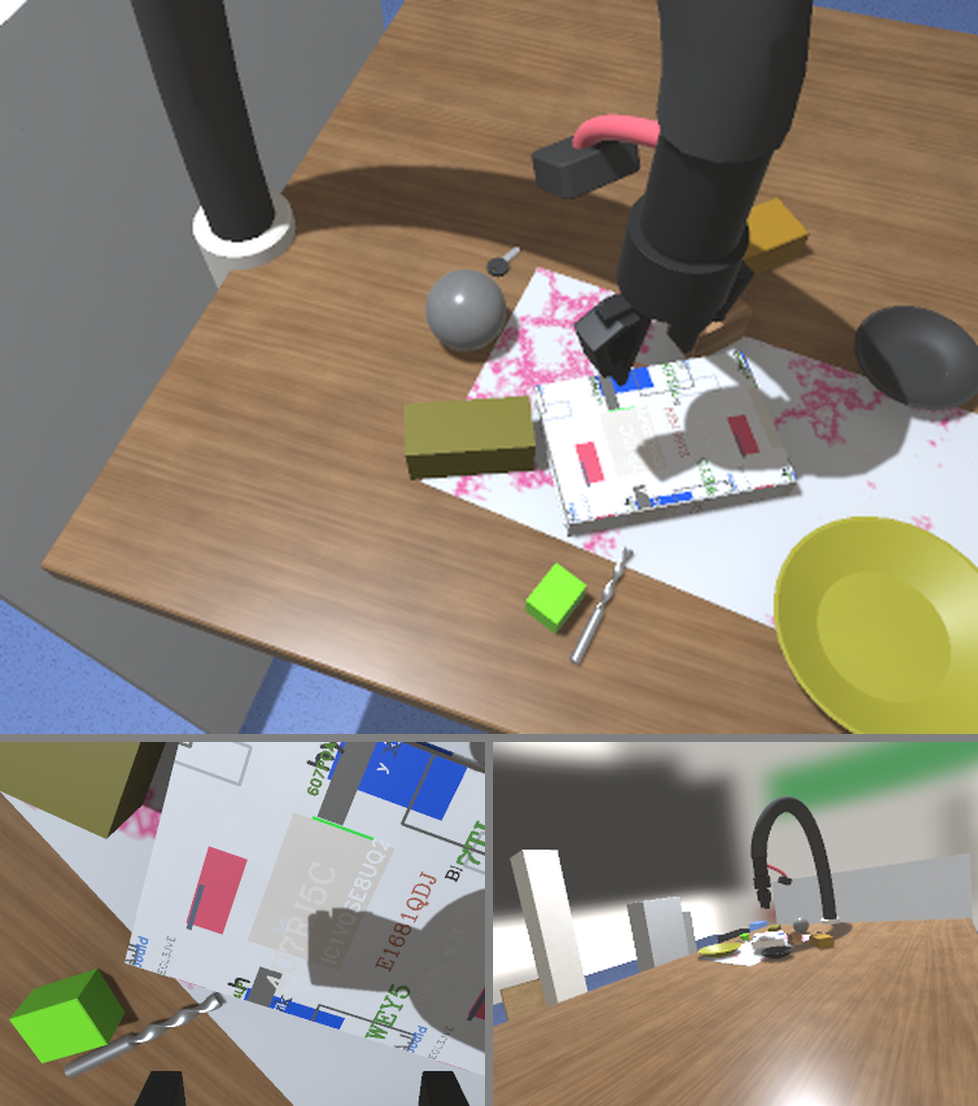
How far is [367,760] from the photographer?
182 mm

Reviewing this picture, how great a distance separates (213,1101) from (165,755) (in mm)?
178

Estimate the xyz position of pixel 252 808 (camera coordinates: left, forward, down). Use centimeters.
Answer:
(-0.3, 19.5, -4.0)

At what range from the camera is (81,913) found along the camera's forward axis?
0.256 metres

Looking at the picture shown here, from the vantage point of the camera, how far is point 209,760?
0.622 feet

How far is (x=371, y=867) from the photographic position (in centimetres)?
19.9

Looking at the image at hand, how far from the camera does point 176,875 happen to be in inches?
8.32

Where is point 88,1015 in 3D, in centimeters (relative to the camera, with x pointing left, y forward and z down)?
(6.5, 25.2, 3.9)

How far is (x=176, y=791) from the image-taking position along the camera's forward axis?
19.6cm

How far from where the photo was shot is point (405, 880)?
0.654 feet

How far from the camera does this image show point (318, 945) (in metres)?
0.217

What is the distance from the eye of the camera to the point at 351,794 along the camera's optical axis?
18.8 cm

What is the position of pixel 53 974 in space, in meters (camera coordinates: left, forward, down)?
(0.087, 0.274, 0.023)
